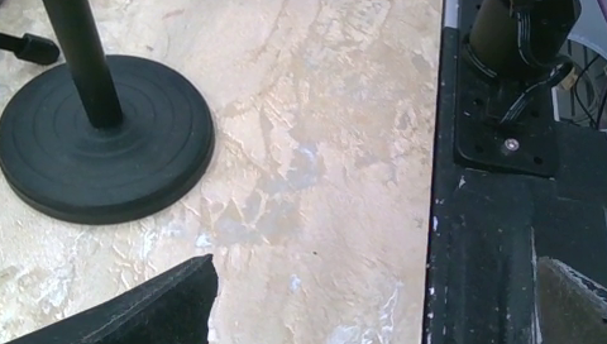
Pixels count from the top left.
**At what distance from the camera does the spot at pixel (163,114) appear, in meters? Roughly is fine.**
around 0.33 meters

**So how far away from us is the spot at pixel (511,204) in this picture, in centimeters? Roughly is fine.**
around 32 centimeters

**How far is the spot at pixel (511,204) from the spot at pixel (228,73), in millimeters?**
around 201 millimeters

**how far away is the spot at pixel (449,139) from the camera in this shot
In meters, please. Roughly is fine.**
around 0.35 meters

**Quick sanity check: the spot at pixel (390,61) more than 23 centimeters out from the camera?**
yes

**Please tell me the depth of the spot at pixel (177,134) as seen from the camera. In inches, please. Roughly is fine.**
around 13 inches

